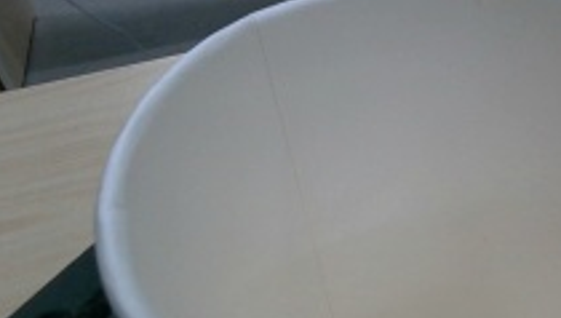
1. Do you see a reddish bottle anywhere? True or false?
false
2. Give me the depth of the white paper cup at <463, 244>. Don't guess: give "N/A" if it isn't shown.
12.5 centimetres
